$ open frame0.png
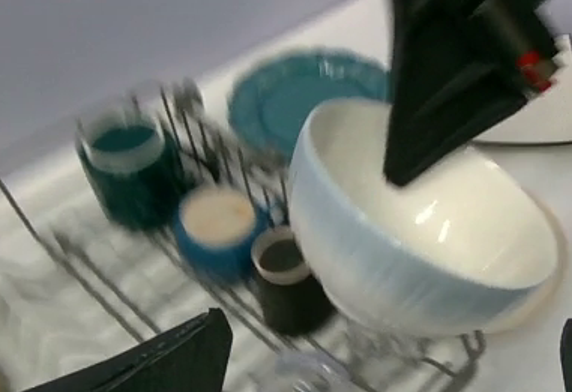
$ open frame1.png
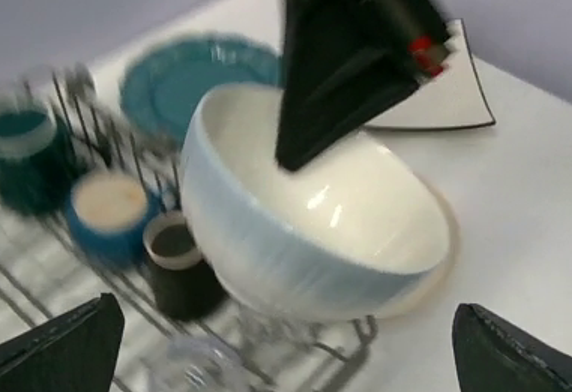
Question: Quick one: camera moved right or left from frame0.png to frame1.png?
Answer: Right

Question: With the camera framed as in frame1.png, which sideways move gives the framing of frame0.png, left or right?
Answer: Left

